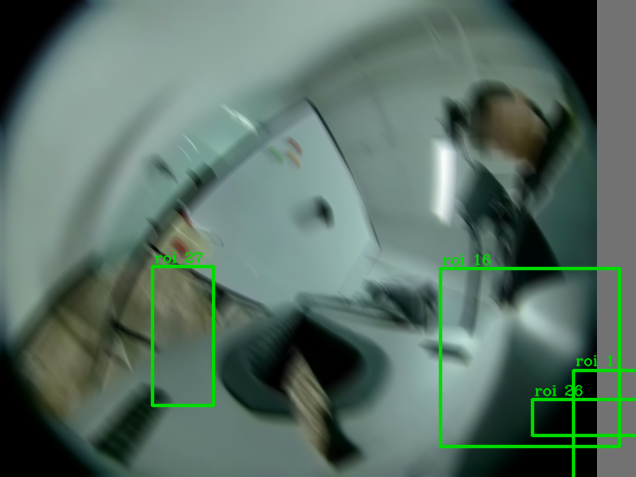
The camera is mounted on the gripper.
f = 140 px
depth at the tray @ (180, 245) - 295 mm
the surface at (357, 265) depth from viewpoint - 1040 mm
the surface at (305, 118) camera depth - 519 mm
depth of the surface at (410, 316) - 127 mm
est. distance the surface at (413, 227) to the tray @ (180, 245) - 4112 mm
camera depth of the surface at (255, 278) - 571 mm
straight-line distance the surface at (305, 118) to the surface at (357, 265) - 1012 mm
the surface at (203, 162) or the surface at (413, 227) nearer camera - the surface at (203, 162)
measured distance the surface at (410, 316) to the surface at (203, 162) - 1548 mm
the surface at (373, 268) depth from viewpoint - 3128 mm
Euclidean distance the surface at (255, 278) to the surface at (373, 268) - 3291 mm
